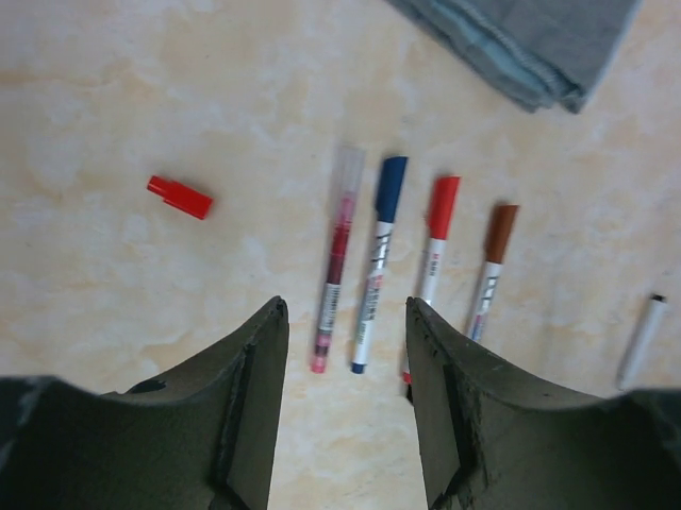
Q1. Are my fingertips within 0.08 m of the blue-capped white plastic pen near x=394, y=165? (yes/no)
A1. no

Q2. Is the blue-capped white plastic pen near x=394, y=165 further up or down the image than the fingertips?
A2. up

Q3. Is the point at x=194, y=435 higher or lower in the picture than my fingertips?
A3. lower

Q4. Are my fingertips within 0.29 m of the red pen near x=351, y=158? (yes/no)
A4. yes

